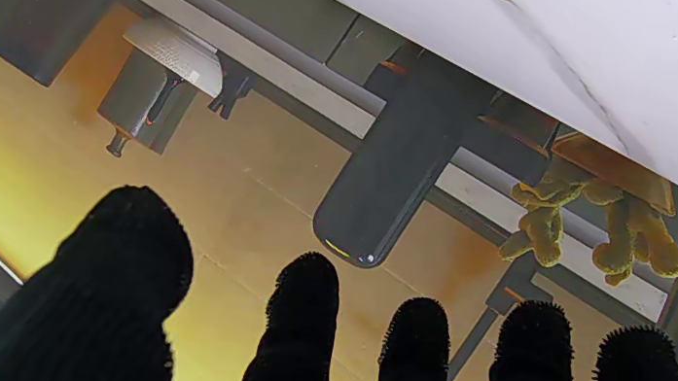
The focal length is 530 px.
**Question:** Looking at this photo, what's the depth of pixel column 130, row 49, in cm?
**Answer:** 66.8cm.

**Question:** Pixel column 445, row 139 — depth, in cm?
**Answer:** 51.5cm.

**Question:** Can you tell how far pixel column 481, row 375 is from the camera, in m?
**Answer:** 0.460m.

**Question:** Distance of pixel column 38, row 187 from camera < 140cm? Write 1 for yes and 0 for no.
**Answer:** 1

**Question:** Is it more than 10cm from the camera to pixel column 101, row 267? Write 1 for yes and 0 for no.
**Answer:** 0

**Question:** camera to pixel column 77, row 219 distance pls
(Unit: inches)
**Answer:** 25.5in.

